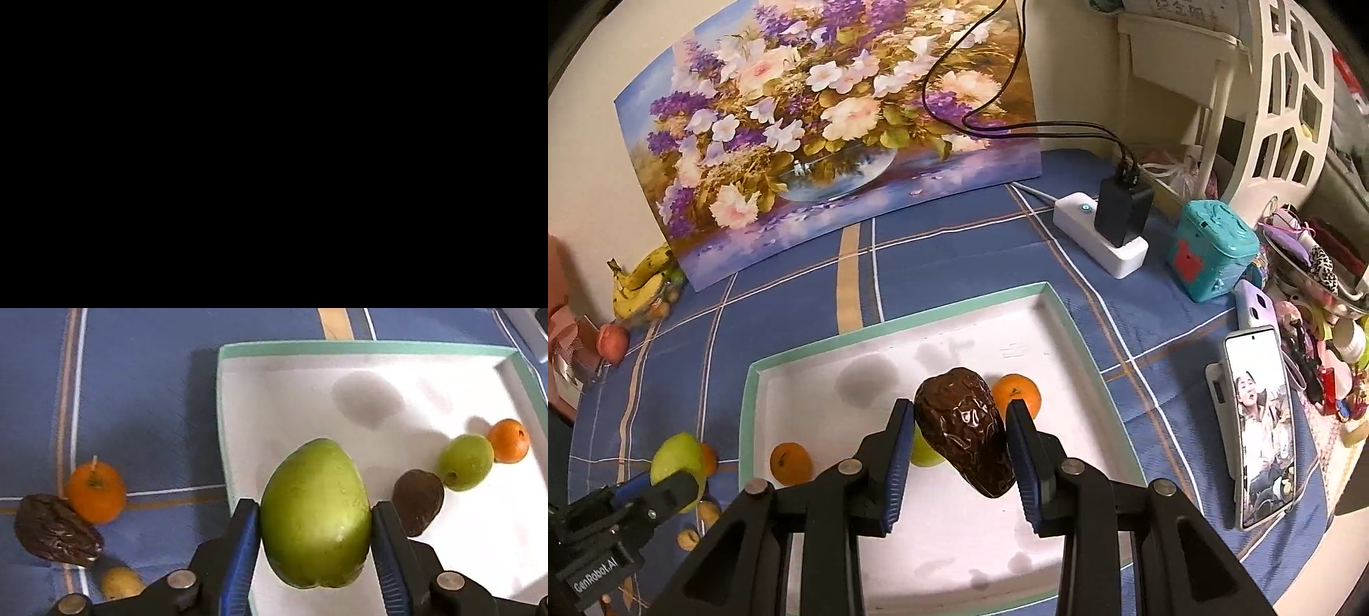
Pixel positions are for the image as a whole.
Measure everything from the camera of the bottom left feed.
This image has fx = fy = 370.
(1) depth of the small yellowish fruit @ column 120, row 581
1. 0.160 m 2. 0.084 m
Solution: 1
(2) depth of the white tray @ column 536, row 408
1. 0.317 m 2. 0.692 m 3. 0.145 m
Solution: 1
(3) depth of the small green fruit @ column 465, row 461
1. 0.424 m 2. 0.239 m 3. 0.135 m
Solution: 2
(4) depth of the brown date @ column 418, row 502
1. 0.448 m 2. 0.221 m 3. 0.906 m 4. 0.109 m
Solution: 2
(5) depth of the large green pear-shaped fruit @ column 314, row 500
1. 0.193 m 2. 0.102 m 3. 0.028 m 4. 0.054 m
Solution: 2
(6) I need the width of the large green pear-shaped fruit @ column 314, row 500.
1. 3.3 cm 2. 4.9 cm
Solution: 1
